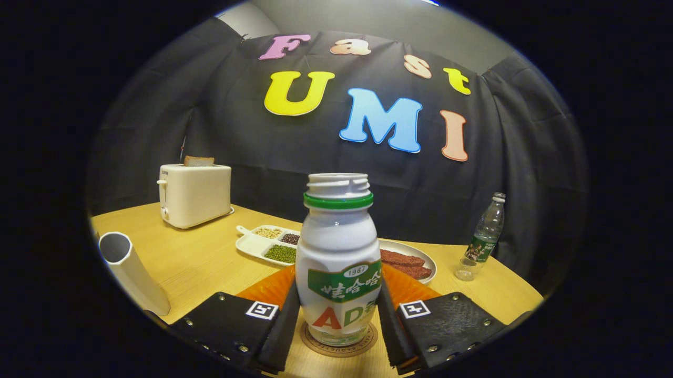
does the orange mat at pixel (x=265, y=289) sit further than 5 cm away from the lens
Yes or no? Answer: Yes.
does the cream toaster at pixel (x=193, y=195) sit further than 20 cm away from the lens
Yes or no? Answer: Yes.
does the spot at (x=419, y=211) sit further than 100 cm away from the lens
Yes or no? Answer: No.
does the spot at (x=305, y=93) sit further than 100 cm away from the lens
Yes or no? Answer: No.
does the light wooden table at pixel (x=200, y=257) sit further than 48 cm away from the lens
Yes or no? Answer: No.
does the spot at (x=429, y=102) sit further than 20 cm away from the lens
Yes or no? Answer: Yes.
